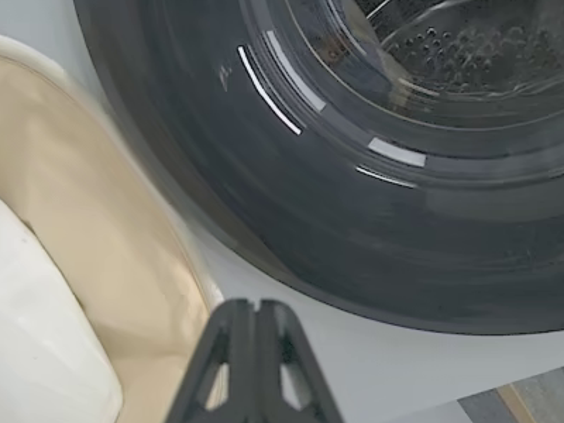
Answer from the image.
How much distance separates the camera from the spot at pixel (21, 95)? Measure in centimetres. About 48.7 centimeters.
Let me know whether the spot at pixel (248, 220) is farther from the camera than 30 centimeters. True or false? true
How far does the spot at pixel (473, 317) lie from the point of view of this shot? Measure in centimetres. Estimated at 46.1 centimeters.
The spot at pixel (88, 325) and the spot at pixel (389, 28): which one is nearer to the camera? The spot at pixel (389, 28) is nearer.
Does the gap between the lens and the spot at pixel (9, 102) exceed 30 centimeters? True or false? true
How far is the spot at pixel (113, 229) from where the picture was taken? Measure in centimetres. Depth: 52.9 centimeters.
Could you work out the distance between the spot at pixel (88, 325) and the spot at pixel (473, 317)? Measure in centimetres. It comes to 29.6 centimeters.
